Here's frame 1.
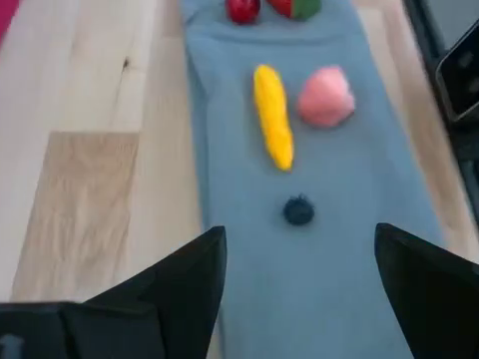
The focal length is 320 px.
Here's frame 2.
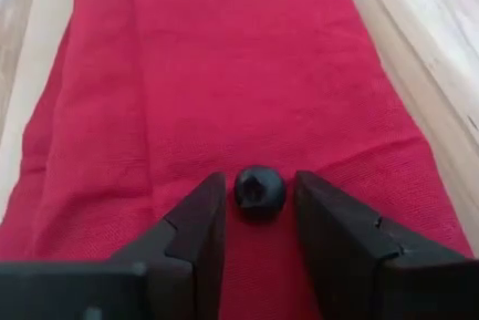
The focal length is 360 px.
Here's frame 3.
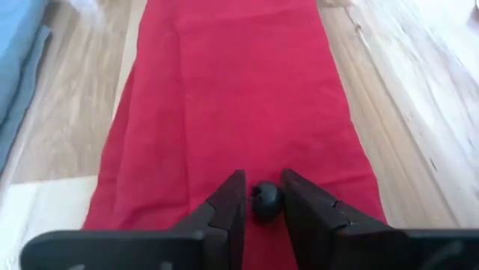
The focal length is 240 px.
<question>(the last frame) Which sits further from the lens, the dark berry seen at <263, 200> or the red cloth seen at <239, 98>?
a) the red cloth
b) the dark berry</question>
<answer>a</answer>
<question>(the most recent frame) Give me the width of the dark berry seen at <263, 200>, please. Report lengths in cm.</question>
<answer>1.3 centimetres.</answer>
